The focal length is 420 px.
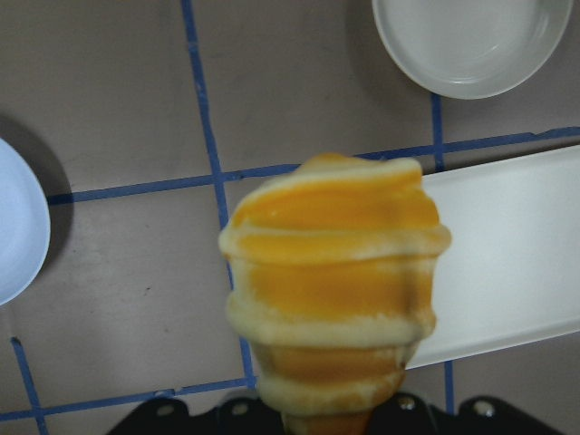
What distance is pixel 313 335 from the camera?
0.337 ft

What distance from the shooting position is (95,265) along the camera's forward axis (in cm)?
45.0

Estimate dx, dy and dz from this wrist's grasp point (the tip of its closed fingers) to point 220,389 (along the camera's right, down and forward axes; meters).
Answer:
(-0.095, 0.143, 0.332)

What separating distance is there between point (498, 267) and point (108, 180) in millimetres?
439

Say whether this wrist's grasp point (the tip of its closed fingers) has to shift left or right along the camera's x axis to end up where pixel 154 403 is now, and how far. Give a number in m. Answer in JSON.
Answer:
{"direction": "left", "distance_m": 0.047}

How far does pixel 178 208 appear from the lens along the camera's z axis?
1.455 ft

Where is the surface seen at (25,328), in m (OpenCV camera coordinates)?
(-0.291, 0.122, 0.459)

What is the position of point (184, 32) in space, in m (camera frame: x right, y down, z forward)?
(-0.104, -0.180, 0.408)

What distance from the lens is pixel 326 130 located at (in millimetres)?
438

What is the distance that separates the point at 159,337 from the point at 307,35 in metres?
0.36

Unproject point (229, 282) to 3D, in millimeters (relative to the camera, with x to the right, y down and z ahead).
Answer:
(-69, 71, 465)

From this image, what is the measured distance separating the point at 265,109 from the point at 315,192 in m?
0.34

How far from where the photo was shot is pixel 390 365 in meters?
0.11

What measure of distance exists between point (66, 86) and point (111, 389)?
33.3 cm

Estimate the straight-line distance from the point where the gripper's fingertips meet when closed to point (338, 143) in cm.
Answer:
31.4

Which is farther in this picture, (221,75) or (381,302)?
(221,75)

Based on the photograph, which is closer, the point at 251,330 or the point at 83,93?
the point at 251,330

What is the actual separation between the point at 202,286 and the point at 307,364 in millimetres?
377

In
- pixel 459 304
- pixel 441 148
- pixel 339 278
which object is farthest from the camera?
pixel 459 304

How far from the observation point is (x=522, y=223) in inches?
18.66

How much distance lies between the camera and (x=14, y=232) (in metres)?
0.43

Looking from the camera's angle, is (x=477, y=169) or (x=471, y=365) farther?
(x=471, y=365)

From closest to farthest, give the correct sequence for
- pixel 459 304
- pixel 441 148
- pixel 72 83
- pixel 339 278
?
1. pixel 339 278
2. pixel 72 83
3. pixel 441 148
4. pixel 459 304

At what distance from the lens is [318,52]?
42.1 centimetres

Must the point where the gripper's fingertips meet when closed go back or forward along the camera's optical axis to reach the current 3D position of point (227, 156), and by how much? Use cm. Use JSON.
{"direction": "forward", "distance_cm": 27.6}

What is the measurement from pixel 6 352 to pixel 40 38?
13.23 inches

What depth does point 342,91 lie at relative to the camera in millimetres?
431
